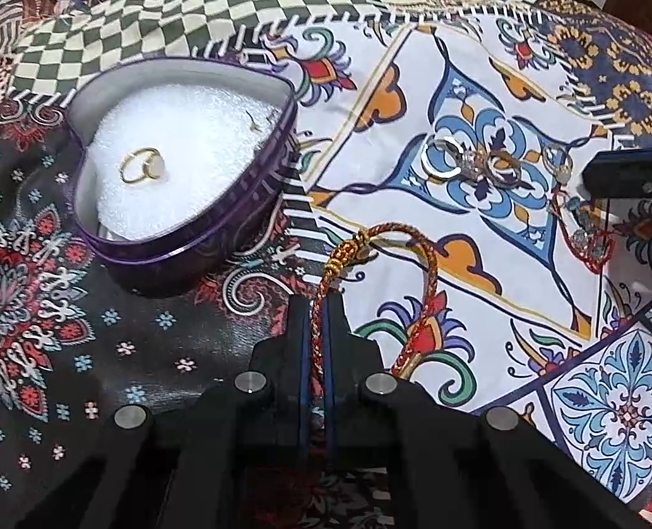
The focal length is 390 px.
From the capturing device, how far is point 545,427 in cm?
11.7

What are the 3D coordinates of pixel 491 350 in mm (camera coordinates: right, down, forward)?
(61, 34, 133)

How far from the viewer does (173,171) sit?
13.5 centimetres

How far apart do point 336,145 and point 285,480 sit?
0.141 metres

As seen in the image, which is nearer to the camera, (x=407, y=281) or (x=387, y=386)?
(x=387, y=386)

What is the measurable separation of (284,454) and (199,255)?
7.8 cm

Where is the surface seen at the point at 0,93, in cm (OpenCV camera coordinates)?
(-24.0, -11.4, 18.8)

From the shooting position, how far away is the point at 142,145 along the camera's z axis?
14.1cm

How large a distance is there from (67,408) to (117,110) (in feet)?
0.428

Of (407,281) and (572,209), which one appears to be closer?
(407,281)

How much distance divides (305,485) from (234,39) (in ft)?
0.680

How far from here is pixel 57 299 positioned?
0.413 feet

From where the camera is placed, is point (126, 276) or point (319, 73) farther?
point (319, 73)

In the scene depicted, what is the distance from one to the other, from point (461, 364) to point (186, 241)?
103 millimetres

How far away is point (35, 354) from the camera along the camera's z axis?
0.111 metres

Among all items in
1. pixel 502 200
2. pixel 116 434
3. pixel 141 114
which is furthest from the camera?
pixel 502 200

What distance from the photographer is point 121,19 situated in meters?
0.189

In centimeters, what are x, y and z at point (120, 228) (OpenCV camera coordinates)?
(-7.4, -1.1, 12.5)

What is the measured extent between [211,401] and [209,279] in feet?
0.237

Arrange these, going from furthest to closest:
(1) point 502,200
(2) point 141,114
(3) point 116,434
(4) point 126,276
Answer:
(1) point 502,200 > (2) point 141,114 > (4) point 126,276 > (3) point 116,434

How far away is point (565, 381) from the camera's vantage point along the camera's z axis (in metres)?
0.126

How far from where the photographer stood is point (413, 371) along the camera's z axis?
0.419ft

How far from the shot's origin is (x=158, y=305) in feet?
0.439
